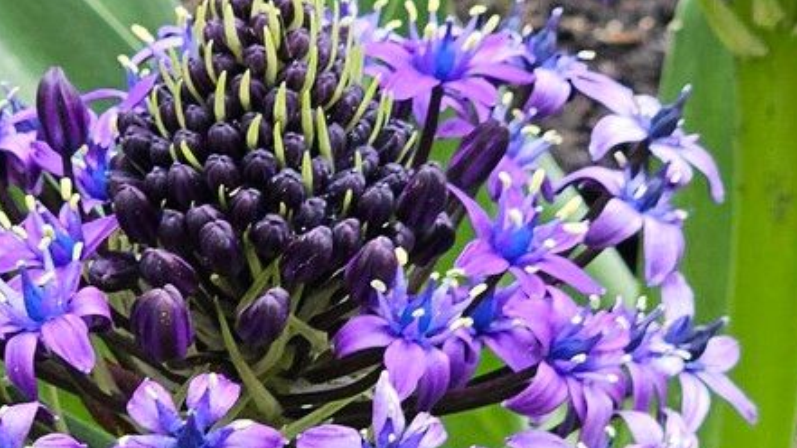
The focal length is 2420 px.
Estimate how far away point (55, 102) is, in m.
0.37
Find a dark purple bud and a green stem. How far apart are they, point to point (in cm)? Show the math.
Dark purple bud: at (60, 112), depth: about 37.3 cm
Green stem: at (770, 443), depth: about 44.1 cm
Gap across the image: about 13.4 cm
Depth gap = 44.1 - 37.3 = 6.8 cm
Distance = sqrt(gap across the image^2 + depth gap^2) = sqrt(13.4^2 + 6.8^2) = 15.0 cm
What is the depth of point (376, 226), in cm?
35.2
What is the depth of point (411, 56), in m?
0.38
